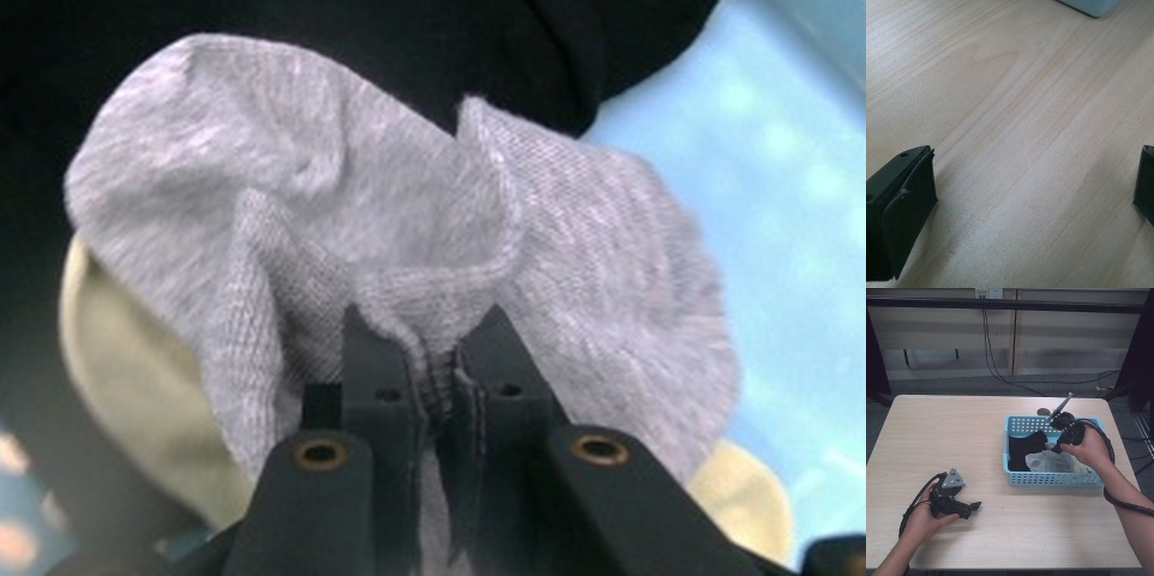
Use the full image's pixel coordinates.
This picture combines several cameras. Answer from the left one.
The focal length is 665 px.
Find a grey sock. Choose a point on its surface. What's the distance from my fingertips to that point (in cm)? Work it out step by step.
Where the fingertips would meet: pixel (411, 345), depth ≈ 11.2 cm
Grey sock: pixel (324, 172), depth ≈ 13.8 cm
Ahead = object depth - fingertip depth = 13.8 - 11.2 = 2.6 cm
Right of the fingertips ≈ -1.6 cm
Down from the fingertips ≈ -3.5 cm
Distance = sqrt(ahead^2 + right^2 + down^2) = sqrt(2.6^2 + (-1.6)^2 + (-3.5)^2) = 4.6 cm
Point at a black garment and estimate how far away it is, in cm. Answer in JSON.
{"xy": [19, 65], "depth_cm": 16.3}
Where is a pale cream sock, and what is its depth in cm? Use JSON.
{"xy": [126, 385], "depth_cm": 14.4}
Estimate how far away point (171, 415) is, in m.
0.147
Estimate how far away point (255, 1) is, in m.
0.160
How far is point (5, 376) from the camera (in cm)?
13.7
